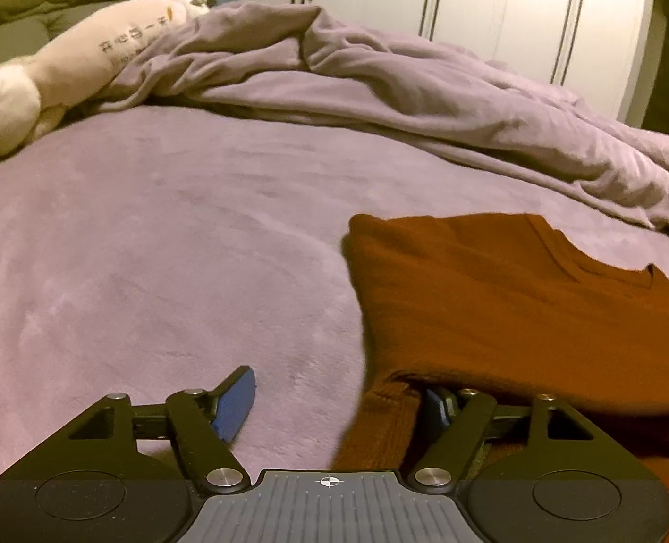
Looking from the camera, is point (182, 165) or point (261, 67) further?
point (261, 67)

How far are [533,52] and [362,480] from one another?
221.9 centimetres

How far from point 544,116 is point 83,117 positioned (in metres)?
0.778

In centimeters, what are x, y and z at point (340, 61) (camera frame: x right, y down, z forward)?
(1.0, -33.9, 49.5)

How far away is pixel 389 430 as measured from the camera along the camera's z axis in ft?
0.401

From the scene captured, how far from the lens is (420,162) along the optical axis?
16.11 inches

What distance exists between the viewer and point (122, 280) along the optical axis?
0.192 meters

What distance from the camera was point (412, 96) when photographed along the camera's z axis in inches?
17.74

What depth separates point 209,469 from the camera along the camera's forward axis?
60 millimetres

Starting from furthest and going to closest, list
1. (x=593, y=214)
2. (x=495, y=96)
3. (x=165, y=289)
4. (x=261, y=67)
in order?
(x=261, y=67), (x=495, y=96), (x=593, y=214), (x=165, y=289)

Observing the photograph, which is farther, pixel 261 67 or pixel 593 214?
pixel 261 67

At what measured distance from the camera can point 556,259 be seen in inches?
10.01

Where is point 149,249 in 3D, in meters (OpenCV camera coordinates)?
(-0.127, -0.016, 0.219)

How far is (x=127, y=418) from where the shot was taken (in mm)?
76

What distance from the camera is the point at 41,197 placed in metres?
0.259

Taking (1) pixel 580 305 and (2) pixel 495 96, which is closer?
(1) pixel 580 305

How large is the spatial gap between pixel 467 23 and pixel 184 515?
7.259 feet

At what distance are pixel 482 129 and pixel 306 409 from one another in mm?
442

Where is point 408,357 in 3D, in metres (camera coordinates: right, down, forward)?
(0.032, 0.037, 0.145)

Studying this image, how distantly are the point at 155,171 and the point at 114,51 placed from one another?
37.8 cm

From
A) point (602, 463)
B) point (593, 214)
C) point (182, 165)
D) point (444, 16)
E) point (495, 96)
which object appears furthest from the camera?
point (444, 16)

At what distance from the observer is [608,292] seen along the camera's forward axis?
0.700ft

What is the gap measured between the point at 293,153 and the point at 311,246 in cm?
18.1
